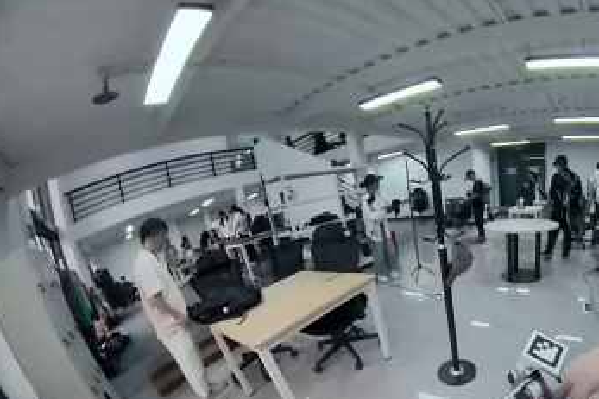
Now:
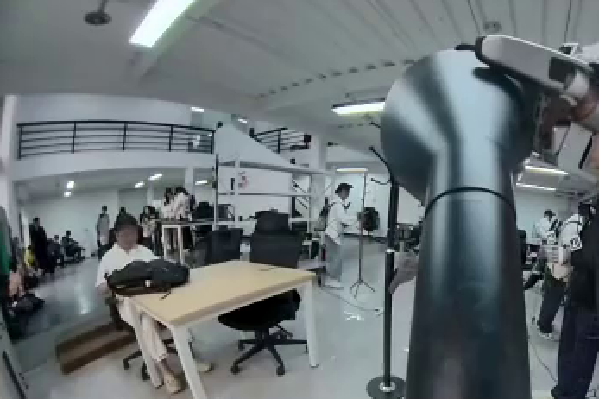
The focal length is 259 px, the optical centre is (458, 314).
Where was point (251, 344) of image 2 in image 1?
[329, 344]
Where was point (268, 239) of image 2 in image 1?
[327, 248]
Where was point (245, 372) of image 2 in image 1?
[328, 370]
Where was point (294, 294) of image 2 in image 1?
[361, 296]
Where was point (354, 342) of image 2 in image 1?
[421, 330]
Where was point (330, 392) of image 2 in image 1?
[405, 381]
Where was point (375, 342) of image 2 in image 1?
[441, 328]
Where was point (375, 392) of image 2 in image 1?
[446, 377]
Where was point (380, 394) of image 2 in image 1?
[451, 378]
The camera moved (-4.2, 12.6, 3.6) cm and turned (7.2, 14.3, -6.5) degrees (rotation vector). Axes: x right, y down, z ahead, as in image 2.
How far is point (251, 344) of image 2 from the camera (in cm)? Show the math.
In image 1: (329, 344)
Lens distortion: too large to triangulate
Estimated depth ~ 191.8 cm
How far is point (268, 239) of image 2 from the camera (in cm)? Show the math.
In image 1: (327, 248)
Lens distortion: too large to triangulate
Estimated depth ~ 175.8 cm
